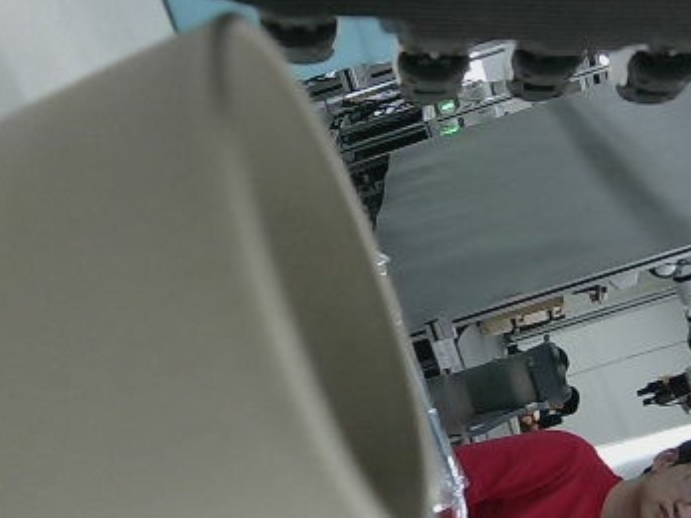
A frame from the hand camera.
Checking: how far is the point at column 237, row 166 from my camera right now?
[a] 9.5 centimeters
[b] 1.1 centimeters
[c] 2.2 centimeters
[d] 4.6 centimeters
[a] 9.5 centimeters
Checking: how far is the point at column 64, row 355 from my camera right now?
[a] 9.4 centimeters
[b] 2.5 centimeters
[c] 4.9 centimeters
[a] 9.4 centimeters
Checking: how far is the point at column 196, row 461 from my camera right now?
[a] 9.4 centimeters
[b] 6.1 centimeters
[a] 9.4 centimeters
